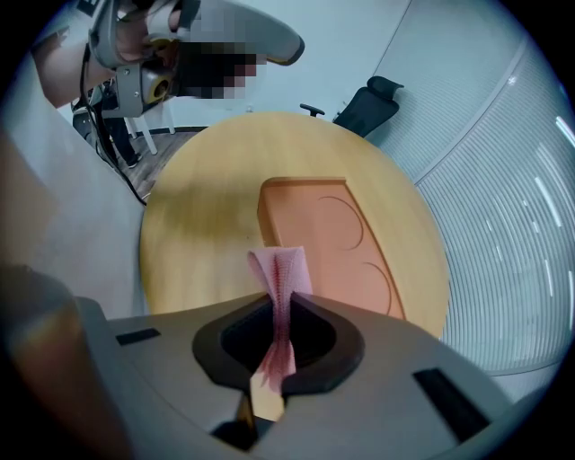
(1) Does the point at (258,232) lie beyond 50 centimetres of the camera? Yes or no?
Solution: No
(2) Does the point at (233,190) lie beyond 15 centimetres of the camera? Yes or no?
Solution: Yes
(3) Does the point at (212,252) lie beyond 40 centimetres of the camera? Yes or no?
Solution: No
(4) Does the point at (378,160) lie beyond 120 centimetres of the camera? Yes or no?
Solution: No
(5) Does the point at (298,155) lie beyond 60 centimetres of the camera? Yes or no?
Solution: No
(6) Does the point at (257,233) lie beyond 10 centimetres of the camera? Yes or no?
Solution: Yes
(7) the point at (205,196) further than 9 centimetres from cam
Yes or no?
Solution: Yes
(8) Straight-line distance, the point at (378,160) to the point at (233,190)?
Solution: 63.8 centimetres
